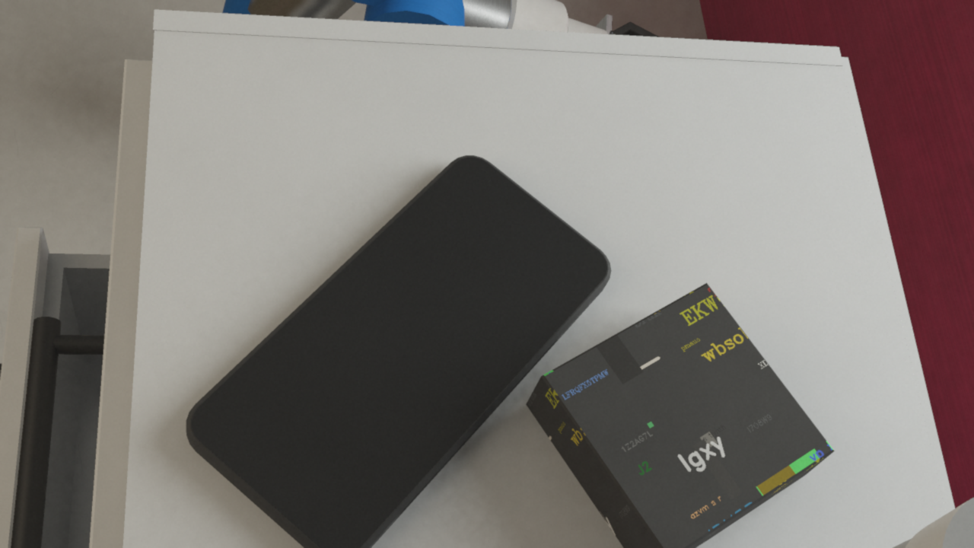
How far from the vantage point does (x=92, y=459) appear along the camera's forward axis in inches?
28.07

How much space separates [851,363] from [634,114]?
0.438ft

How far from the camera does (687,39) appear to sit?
558mm

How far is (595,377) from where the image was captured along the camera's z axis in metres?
0.446

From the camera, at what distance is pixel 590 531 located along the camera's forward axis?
0.449m

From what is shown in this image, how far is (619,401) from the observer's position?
1.453 feet

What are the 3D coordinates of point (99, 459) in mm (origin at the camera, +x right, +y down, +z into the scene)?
(-133, 64, 443)

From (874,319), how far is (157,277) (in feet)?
0.904

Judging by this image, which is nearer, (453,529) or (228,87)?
(453,529)

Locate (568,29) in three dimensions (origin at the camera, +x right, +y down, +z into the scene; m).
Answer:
(0.069, -0.207, 1.097)

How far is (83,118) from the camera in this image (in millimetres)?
1312

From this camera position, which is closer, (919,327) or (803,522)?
(803,522)

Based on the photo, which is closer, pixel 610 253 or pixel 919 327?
pixel 610 253

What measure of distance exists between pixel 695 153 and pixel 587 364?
0.127 m

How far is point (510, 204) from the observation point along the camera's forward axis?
49.5cm

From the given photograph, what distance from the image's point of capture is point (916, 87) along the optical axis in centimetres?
104.4

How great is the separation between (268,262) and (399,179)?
6.2 cm
